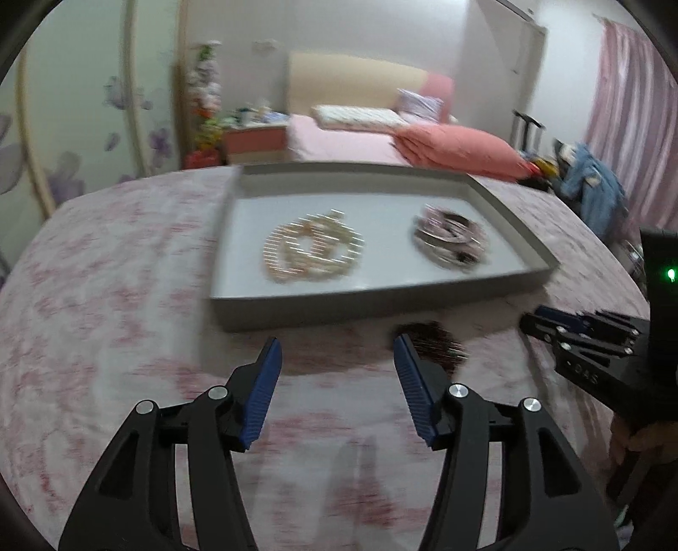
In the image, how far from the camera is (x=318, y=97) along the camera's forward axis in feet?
5.748

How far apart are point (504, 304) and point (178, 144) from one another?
226.4 cm

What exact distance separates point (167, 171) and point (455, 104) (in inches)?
103.05

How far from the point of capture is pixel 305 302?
15.2cm

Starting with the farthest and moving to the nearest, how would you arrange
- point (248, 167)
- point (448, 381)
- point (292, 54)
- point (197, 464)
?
point (292, 54) > point (248, 167) > point (448, 381) > point (197, 464)

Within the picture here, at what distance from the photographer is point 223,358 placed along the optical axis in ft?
0.488

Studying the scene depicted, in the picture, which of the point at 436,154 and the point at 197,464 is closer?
the point at 197,464

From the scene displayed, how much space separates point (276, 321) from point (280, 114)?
209.6 cm

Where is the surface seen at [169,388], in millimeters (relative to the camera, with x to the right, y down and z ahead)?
(-105, 70, 127)

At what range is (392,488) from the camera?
0.337ft

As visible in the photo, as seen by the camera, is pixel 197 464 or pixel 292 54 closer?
pixel 197 464

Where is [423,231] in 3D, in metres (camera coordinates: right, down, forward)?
(0.085, -0.044, 0.248)

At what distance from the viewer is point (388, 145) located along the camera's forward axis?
146.2cm

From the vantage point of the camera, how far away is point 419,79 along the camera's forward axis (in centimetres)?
174.2

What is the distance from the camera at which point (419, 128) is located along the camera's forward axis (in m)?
1.207

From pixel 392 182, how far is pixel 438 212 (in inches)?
3.32

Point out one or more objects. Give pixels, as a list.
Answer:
- bracelet (429, 340)

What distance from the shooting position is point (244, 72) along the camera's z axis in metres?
1.510
